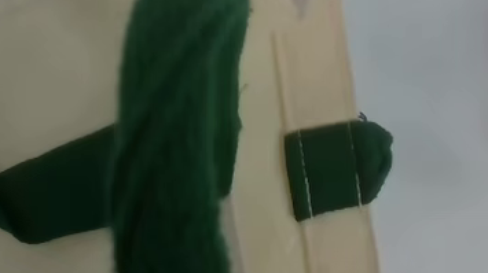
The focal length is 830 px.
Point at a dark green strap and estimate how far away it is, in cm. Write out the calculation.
Pixel: (340, 162)
Edges: (333, 125), (348, 206)
Apparent span = sqrt((348 - 333)^2 + (206 - 125)^2) = 82 px
Real span ≈ 4.7 cm
Distance = focal length * real span / apparent span = 830 * 4.7 / 82 = 47.6 cm
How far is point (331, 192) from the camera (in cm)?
47.8
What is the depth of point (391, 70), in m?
0.51
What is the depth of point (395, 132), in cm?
50.3
